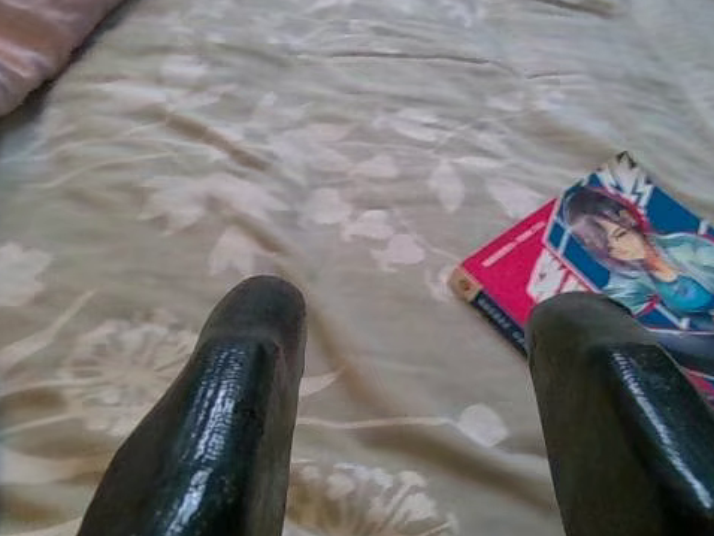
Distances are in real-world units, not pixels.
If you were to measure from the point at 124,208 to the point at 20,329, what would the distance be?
0.075 meters

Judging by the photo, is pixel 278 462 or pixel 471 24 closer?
pixel 278 462

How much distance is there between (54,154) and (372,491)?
0.749 ft

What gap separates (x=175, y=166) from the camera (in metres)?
0.315

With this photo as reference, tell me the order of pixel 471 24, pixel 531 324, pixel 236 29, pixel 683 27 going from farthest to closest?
pixel 683 27 > pixel 471 24 > pixel 236 29 > pixel 531 324

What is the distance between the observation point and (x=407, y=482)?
0.234 meters

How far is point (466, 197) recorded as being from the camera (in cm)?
33.3

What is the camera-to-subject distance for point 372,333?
272 mm

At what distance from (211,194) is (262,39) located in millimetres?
139

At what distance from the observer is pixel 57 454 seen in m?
0.221

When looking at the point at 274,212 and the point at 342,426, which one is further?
the point at 274,212

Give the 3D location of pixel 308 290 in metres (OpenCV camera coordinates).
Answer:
(-0.022, 0.011, 0.282)

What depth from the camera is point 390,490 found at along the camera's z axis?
0.231 m

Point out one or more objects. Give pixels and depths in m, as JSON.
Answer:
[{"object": "comic book", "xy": [698, 299], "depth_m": 0.297}]

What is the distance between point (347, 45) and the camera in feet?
1.322

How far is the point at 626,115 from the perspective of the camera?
1.327 feet

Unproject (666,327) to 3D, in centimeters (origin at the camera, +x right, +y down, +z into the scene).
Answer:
(15.0, 2.9, 28.4)

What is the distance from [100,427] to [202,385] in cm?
18.8
